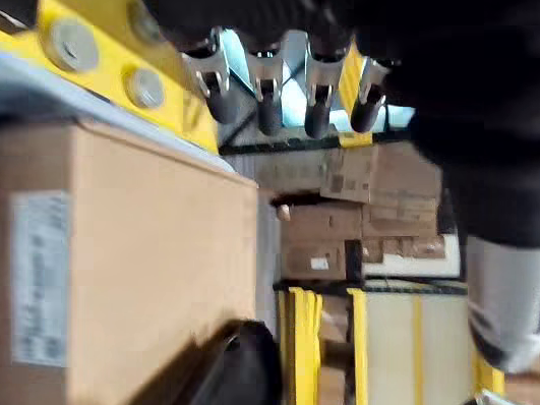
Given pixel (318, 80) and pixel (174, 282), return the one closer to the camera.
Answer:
pixel (318, 80)
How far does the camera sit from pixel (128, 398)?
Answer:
259 millimeters
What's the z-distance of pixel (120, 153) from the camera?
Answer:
262 millimeters
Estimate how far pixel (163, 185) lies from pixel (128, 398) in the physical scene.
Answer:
183 millimeters
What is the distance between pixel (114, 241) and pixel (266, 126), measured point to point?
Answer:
159 millimeters
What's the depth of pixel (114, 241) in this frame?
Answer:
251 millimeters
